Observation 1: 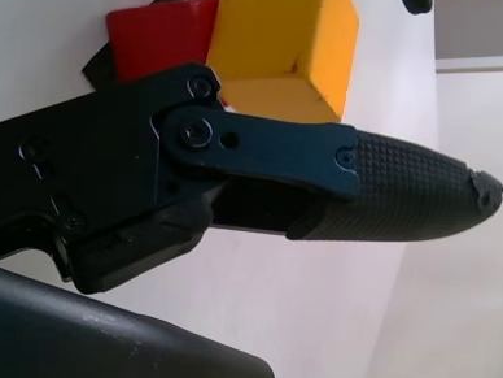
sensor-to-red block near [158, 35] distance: 8.4 inches
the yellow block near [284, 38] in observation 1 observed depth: 7.7 inches
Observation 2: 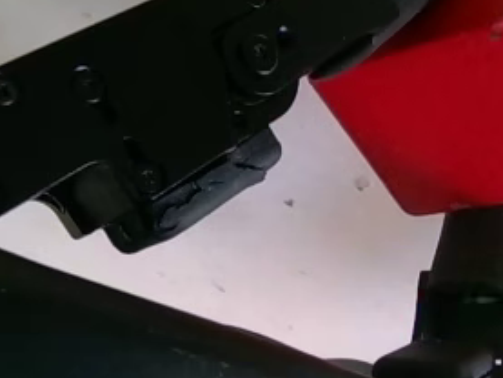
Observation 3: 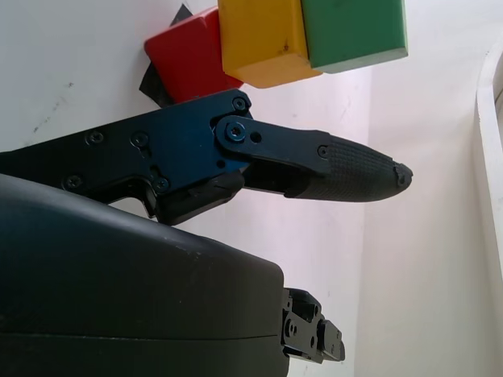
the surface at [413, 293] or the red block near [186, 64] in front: the red block near [186, 64]
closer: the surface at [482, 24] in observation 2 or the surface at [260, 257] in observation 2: the surface at [482, 24] in observation 2
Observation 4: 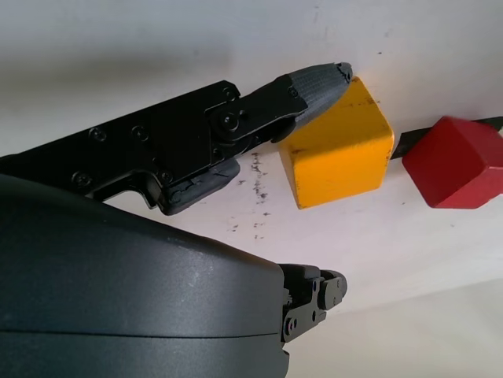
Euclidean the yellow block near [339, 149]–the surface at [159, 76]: 3.6 inches
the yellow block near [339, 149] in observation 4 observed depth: 5.6 inches
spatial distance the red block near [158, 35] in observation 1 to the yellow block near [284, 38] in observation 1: 2.1 inches
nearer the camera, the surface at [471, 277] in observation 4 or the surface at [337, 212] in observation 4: the surface at [337, 212] in observation 4
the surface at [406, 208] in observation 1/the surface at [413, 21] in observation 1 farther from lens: the surface at [413, 21] in observation 1
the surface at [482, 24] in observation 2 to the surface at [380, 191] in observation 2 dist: 4.6 inches
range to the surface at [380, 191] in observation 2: 9.1 inches
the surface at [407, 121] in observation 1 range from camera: 26.2 inches
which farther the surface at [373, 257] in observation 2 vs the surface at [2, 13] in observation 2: the surface at [373, 257] in observation 2
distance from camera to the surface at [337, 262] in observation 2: 10.1 inches
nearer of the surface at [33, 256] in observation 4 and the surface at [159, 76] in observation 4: the surface at [33, 256] in observation 4
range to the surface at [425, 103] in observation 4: 7.7 inches
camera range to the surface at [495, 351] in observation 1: 28.2 inches
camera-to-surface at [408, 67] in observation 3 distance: 34.1 inches
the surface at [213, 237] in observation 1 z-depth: 12.4 inches
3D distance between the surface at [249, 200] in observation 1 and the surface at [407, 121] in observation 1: 23.9 inches
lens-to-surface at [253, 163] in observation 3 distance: 3.6 inches
